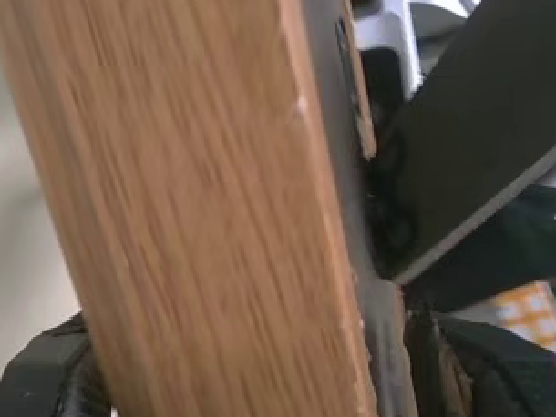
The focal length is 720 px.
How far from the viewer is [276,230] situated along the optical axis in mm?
66

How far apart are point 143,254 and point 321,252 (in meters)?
0.017

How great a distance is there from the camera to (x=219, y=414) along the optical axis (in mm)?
70

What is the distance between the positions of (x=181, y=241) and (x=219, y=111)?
1.3 cm

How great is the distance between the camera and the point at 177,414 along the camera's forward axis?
71 mm

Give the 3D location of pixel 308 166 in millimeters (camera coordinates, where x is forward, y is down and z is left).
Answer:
(65, -4, -3)

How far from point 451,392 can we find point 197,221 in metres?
0.039

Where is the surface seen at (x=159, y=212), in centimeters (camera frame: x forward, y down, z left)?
(6.7, 0.0, 1.1)

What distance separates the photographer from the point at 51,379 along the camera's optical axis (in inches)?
3.07

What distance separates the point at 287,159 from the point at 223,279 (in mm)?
13

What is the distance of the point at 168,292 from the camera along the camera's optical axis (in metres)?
0.068

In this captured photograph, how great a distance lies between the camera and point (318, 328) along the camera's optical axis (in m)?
0.067

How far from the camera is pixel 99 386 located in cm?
8.7

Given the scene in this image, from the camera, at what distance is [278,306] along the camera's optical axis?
2.65 inches

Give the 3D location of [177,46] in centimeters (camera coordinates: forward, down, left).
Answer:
(6.5, -1.4, 0.9)

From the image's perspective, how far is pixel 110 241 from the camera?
0.225ft

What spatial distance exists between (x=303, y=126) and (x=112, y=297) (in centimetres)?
2.5
